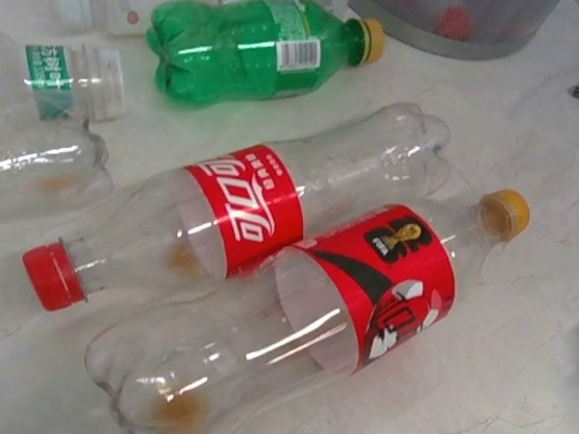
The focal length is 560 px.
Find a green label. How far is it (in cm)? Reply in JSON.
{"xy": [48, 69], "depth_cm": 29.7}
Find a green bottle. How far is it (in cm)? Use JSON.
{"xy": [255, 48], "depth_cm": 34.0}
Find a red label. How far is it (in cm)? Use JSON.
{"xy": [245, 183], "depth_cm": 27.1}
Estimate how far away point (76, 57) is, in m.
0.306
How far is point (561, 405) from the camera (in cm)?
32.5
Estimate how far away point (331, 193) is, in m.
0.300
